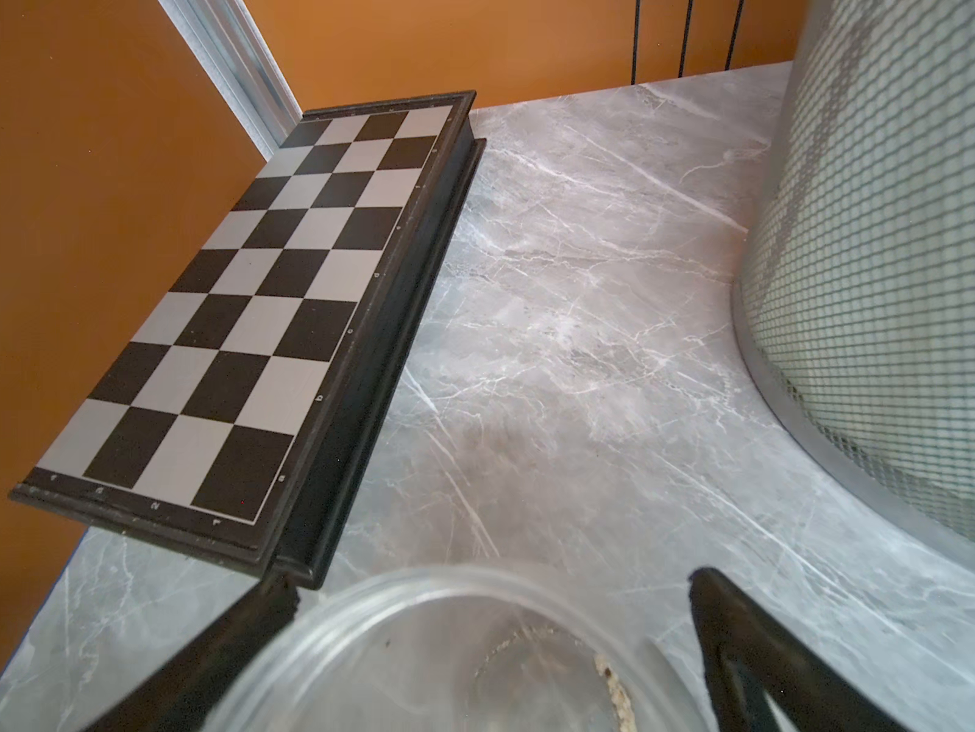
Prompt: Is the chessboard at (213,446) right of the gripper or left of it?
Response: left

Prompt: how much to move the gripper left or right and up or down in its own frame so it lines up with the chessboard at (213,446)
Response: left: 129 mm / down: 30 mm

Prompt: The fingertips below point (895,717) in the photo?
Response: no

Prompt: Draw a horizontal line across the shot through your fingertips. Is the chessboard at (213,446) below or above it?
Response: above

